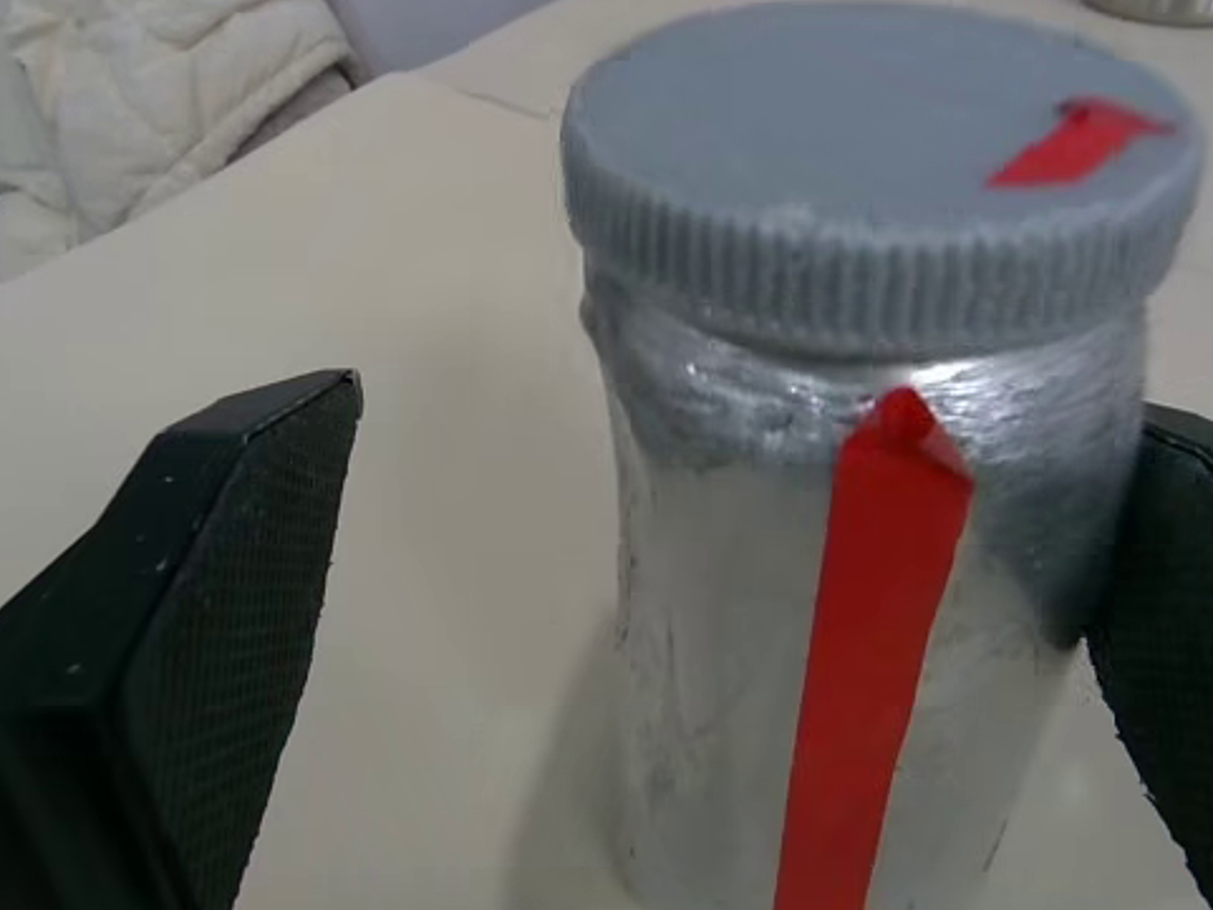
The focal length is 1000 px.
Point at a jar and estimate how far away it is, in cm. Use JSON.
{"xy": [871, 497], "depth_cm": 6.9}
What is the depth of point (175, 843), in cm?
6.2
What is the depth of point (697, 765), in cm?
9.2
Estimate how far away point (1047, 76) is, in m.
0.078
